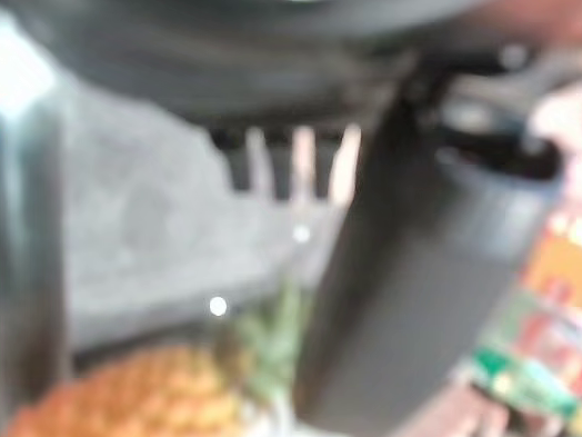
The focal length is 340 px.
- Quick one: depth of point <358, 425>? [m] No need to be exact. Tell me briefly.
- It's about 0.07 metres away.
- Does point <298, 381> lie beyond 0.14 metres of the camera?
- no
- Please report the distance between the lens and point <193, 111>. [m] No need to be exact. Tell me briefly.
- About 0.07 metres.
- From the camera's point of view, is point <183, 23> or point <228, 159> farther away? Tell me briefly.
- Farther: point <228, 159>
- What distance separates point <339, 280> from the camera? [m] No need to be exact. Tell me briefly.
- About 0.06 metres.
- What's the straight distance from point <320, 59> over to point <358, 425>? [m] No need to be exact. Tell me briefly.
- roughly 0.07 metres
